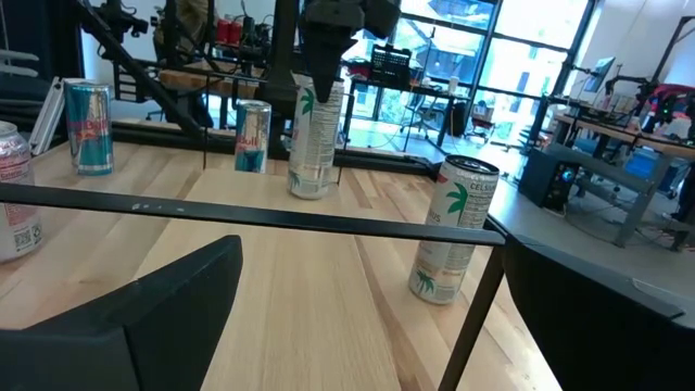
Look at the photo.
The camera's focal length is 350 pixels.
To be level with the can located at [467, 178], the gripper must still advance 23.2 cm.
The sideways correction needed to align the end effector with the can located at [467, 178] is 10.7 cm right.
